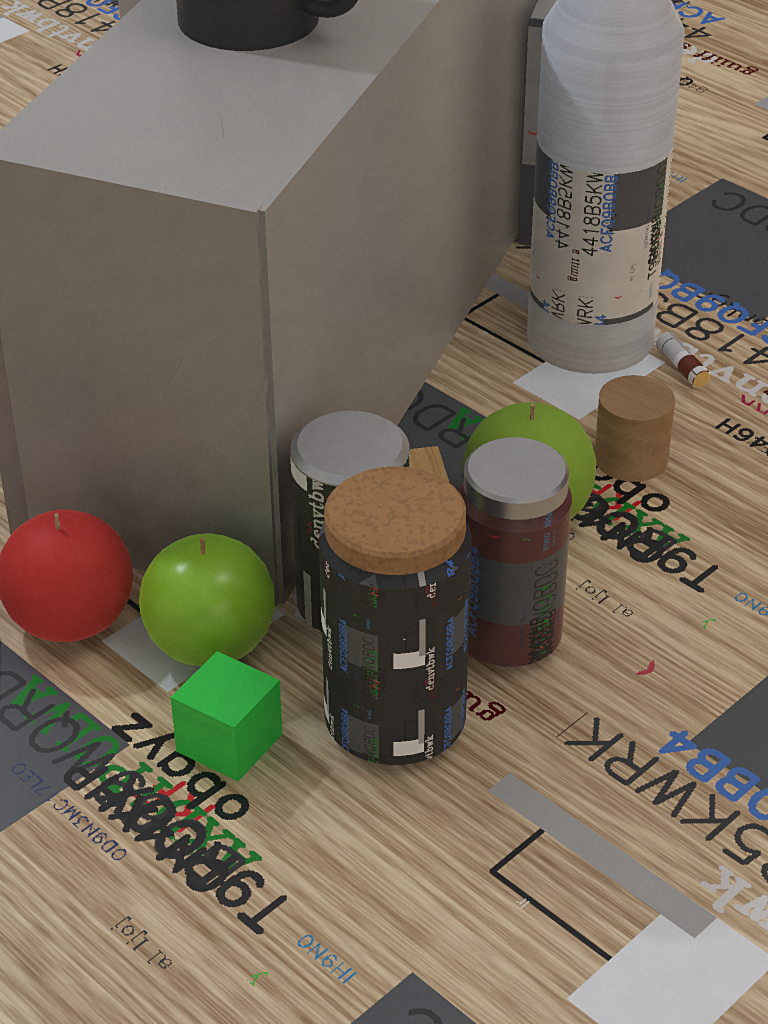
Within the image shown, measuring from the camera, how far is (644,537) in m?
1.222

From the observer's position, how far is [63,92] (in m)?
1.101

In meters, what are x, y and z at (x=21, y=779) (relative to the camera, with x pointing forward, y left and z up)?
(1.071, 0.195, -0.144)

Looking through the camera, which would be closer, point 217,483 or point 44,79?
point 217,483

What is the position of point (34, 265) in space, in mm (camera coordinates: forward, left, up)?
(1081, 190, 134)

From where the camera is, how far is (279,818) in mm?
1050

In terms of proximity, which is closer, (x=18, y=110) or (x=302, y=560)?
(x=302, y=560)

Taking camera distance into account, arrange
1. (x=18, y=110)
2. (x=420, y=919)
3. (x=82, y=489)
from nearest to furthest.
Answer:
(x=420, y=919) < (x=82, y=489) < (x=18, y=110)

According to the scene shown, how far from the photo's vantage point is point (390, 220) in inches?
47.12

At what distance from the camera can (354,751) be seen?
1.074 metres

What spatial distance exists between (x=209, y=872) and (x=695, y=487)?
42.2 cm

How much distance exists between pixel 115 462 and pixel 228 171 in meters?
0.203

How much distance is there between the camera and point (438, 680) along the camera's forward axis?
1.039 metres

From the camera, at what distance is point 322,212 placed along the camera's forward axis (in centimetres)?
108.3

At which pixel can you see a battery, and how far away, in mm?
[683, 360], 1343 mm

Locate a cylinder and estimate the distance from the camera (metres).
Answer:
(634,428), 1.237 metres

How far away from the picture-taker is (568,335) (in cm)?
133.8

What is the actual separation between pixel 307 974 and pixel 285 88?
1.571 ft

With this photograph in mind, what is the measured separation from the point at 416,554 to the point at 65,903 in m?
0.252
